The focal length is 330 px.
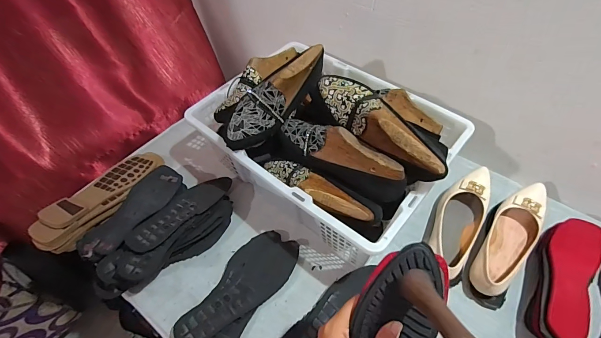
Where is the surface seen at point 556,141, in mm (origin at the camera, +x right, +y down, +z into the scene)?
(499, -53, 637)

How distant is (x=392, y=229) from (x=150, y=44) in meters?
0.798

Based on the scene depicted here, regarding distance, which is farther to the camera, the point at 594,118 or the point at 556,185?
the point at 556,185

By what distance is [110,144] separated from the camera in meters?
0.863

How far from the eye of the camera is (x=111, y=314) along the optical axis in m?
1.271

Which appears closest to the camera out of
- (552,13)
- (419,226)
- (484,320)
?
(552,13)

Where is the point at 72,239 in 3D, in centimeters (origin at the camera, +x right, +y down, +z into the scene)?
(-44.0, 13.6, 62.9)

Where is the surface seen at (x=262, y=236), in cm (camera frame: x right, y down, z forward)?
(-7.7, 13.6, 65.7)

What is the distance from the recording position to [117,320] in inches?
49.82

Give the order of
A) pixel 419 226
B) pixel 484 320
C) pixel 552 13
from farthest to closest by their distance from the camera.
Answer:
pixel 419 226, pixel 484 320, pixel 552 13

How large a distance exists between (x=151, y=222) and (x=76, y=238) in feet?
0.515

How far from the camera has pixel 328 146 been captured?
0.549 meters

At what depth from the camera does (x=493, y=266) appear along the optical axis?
0.599m

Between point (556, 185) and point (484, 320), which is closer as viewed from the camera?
point (484, 320)

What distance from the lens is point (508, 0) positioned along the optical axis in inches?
20.97

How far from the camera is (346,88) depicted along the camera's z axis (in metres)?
0.539

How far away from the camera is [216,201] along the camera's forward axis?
26.40 inches

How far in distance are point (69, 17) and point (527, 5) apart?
913 mm

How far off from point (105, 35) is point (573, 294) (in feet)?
3.577

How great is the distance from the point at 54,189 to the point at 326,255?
706mm

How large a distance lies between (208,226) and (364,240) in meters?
0.324

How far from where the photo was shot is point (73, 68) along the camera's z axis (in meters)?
0.768
